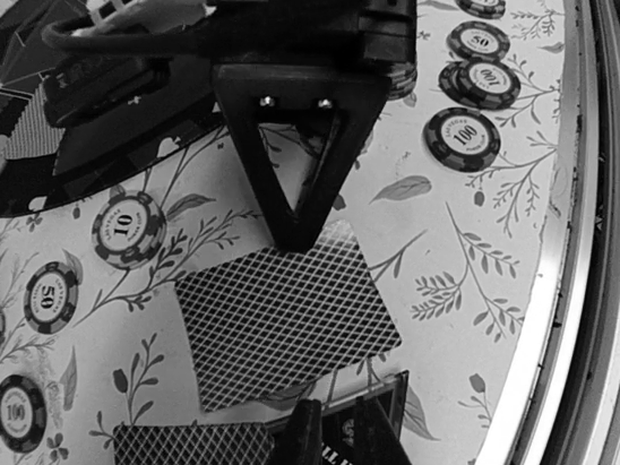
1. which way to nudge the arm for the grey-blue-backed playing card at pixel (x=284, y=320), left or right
left
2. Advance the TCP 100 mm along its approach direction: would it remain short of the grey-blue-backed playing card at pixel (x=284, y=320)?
no
